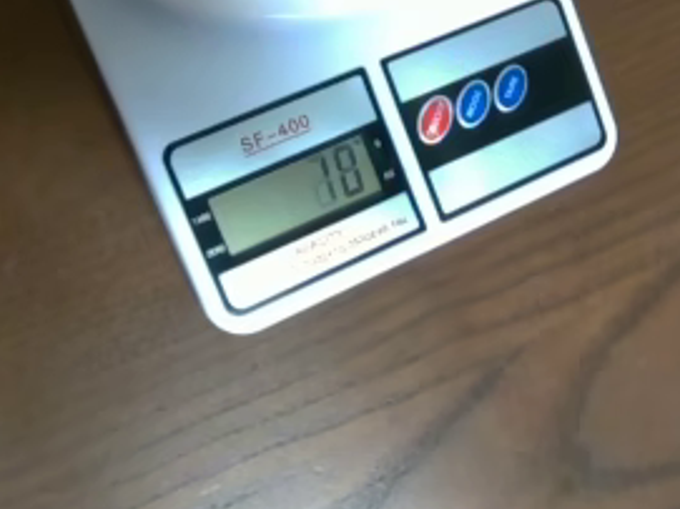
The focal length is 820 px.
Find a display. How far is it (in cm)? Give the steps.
Position in the image: (297, 194)
Opposite edges: (221, 228), (370, 162)
Size in the image = √((370 - 221)² + (228 - 162)²) = 163 px
Physical size ≈ 5.0 cm
Distance from the camera = focal length × physical size / size in the image = 820 × 5.0 / 163 = 25.2 cm
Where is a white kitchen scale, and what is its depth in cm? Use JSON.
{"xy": [365, 101], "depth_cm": 25.5}
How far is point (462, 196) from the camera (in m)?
0.265
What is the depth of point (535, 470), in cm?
27.8
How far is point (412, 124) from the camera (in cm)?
25.9
